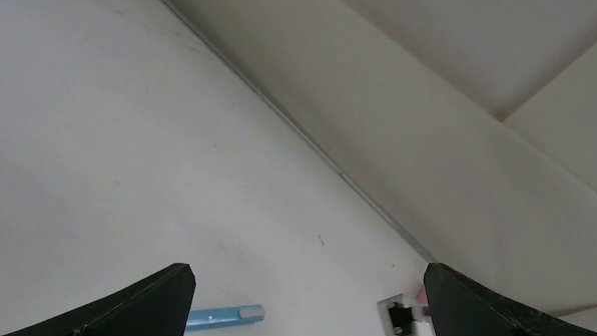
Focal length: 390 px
Prompt: how far forward must the claw go to be level with the light blue pen
(in mm)
Response: 94

Prompt: which way to nudge the arm for the light blue pen, left or right
Response: left

